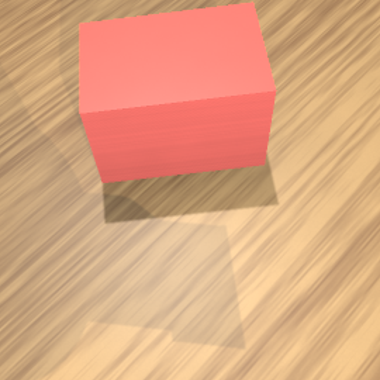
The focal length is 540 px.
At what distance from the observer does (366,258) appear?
23.9 cm

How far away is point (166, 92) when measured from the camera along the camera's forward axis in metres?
0.220

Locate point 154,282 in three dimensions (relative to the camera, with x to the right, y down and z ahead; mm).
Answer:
(-16, 40, 235)

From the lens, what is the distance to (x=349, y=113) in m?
0.279

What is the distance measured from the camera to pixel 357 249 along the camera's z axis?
0.241 metres

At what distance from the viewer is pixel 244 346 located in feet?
0.723

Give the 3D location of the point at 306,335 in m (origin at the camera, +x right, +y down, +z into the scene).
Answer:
(0.046, 0.059, 0.222)

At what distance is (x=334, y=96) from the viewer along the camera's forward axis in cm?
28.5

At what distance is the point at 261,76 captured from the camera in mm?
222

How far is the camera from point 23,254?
24.4 cm

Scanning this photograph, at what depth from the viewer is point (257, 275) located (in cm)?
23.6
